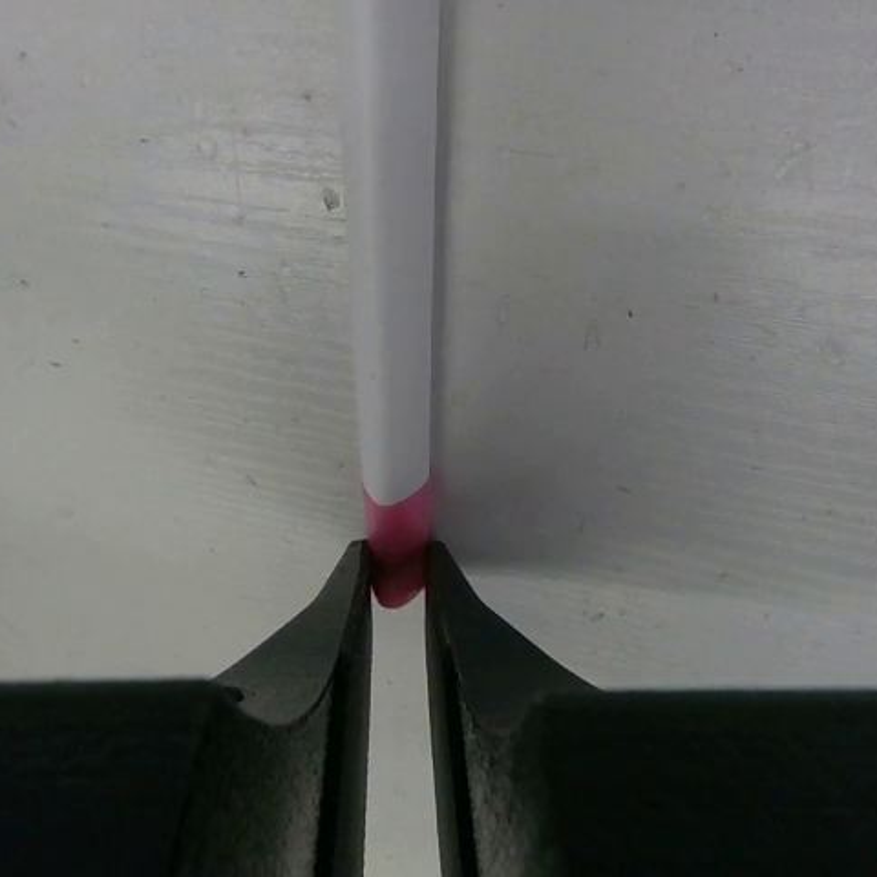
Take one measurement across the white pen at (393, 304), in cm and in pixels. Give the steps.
Real span ≈ 1.3 cm
Edge pixels: (353, 304), (432, 304)
Apparent span = 432 - 353 = 79 px
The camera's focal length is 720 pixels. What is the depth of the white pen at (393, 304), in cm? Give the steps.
Distance = focal length × real span / apparent span = 720 × 1.3 / 79 = 11.8 cm
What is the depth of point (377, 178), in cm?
10.0
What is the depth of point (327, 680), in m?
0.077
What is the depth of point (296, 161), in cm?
10.4
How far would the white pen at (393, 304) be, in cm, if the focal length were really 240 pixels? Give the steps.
Distance = focal length × real span / apparent span = 240 × 1.3 / 79 = 3.9 cm
